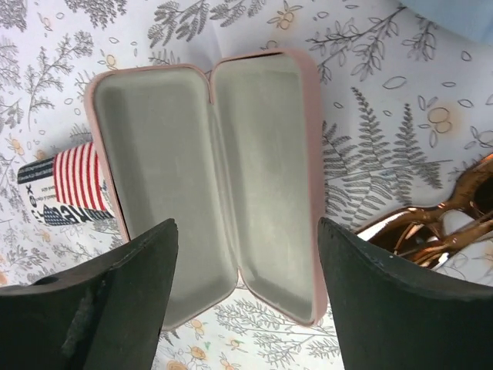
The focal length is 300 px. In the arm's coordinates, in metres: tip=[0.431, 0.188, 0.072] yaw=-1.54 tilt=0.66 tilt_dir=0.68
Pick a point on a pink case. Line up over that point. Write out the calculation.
Pink case: at (219, 156)
Going straight down, the gripper lands at: (277, 196)
Error right in the picture: about -0.041 m
Error up in the picture: about 0.020 m
Picture right, in the arm's axes = (cos(yaw), sin(yaw)) = (cos(-1.54), sin(-1.54)) = (0.031, -1.000)
Picture up, in the arm's axes = (-sin(yaw), cos(yaw)) = (1.000, 0.031)
Move = error right * picture right + error up * picture up = -0.041 * (0.031, -1.000) + 0.020 * (1.000, 0.031) = (0.019, 0.042) m
Goal = tip + move = (0.431, 0.188) + (0.019, 0.042) = (0.450, 0.230) m
Distance to move = sqrt(0.019^2 + 0.042^2) = 0.046 m
Lined up already (within 0.02 m)? 0.046 >= 0.02, so no
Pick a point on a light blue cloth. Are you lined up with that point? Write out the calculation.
Light blue cloth: at (467, 18)
Going straight down, the gripper lands at: (277, 196)
Error right in the picture: about 0.082 m
Error up in the picture: about 0.092 m
Picture right, in the arm's axes = (cos(yaw), sin(yaw)) = (cos(-1.54), sin(-1.54)) = (0.031, -1.000)
Picture up, in the arm's axes = (-sin(yaw), cos(yaw)) = (1.000, 0.031)
Move = error right * picture right + error up * picture up = 0.082 * (0.031, -1.000) + 0.092 * (1.000, 0.031) = (0.095, -0.079) m
Goal = tip + move = (0.431, 0.188) + (0.095, -0.079) = (0.526, 0.109) m
Distance to move = sqrt(0.095^2 + (-0.079)^2) = 0.124 m
Lined up (within 0.02 m)? 0.124 >= 0.02, so no
